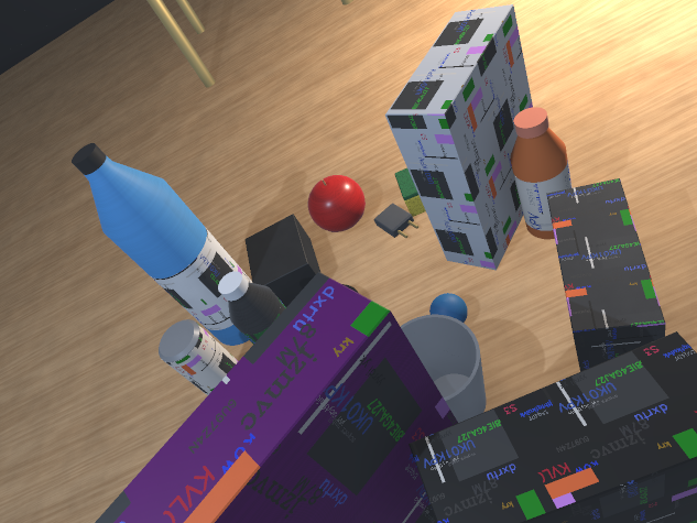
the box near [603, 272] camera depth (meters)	0.450
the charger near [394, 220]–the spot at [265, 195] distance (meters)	0.278
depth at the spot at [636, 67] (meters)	0.739
